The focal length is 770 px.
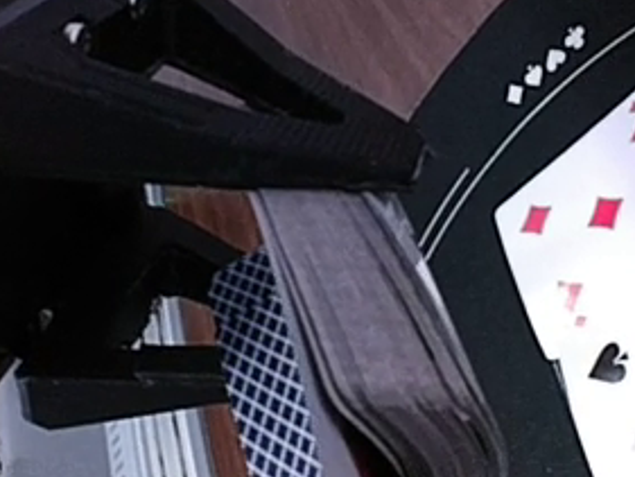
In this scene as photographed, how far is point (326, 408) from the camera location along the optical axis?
0.09 m

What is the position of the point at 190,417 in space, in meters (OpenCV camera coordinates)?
(-0.078, 0.110, 0.462)

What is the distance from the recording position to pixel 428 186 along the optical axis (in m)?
0.31

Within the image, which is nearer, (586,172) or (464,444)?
(464,444)

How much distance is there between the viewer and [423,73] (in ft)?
1.07

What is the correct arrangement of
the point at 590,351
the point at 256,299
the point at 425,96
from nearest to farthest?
1. the point at 256,299
2. the point at 590,351
3. the point at 425,96

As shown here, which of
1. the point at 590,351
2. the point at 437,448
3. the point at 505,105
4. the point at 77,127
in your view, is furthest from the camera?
the point at 505,105

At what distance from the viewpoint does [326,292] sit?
0.346 ft

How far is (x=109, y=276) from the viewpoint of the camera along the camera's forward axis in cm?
17.3

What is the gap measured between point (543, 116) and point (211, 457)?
278 mm

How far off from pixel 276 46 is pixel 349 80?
234 mm

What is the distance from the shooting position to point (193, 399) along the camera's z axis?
0.16 metres

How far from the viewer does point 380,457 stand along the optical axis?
0.09 m

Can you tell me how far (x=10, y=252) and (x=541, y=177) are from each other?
0.18 m

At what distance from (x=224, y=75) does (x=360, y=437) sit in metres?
0.09

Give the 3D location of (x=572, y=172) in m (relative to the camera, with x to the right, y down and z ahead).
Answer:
(0.086, -0.021, 0.248)

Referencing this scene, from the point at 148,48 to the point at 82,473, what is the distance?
540mm

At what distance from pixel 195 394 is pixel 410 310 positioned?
0.07 meters

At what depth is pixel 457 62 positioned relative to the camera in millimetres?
307

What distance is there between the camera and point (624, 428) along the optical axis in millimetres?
214

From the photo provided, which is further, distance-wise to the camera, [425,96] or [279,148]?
[425,96]

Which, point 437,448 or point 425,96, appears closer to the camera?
point 437,448

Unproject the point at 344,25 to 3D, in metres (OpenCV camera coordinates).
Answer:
(0.014, -0.110, 0.389)
